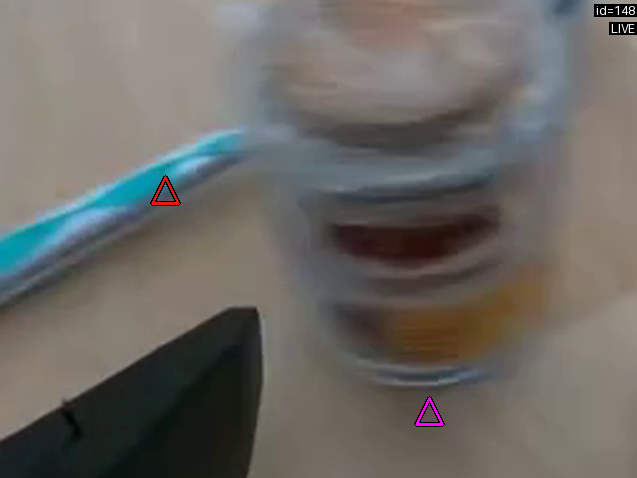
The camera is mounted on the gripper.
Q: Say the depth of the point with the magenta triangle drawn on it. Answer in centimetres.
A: 12.3 centimeters.
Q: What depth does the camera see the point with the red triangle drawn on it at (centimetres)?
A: 14.3 centimeters.
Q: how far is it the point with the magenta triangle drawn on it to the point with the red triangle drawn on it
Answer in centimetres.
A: 5.9 centimeters.
